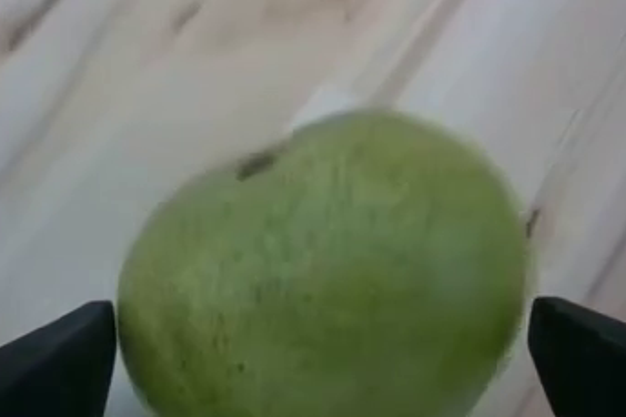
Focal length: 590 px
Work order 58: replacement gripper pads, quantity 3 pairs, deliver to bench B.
**Find how much the green pear @ (323, 319) is above or below the end effector axis, per the wrist camera.**
Up: 0.3in

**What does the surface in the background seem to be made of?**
Pale wood, or something wood-look

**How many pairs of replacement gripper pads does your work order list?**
3 pairs

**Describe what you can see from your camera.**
A rounded green fruit, possibly a mango, fills much of the view, with a dark spot near its top and small specks on its skin. Behind it is a pale surface with a wood-grain look. Dark gripper tips show at the left and right edges, and the picture is somewhat blurry.

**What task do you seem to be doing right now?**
I seem to be picking up or placing a green fruit with the gripper.

